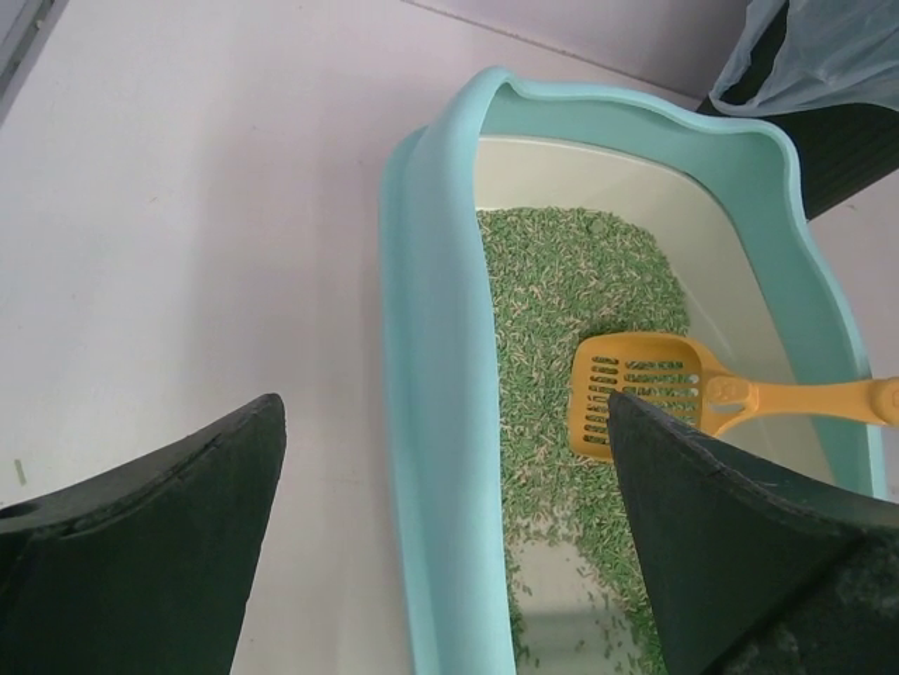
1. Hey, is the scoop within 23cm of your fingertips right now? Answer in JSON.
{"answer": false}
